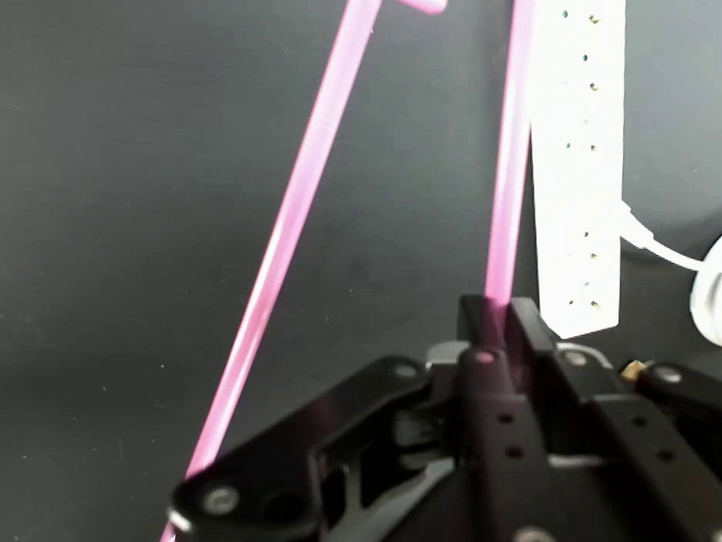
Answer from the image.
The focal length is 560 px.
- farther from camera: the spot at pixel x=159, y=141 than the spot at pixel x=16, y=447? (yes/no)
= no
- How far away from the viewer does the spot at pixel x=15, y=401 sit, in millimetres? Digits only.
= 428
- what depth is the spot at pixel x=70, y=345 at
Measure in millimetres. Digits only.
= 416
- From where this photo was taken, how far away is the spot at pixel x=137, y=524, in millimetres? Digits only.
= 488
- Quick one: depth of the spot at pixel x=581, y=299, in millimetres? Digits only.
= 437
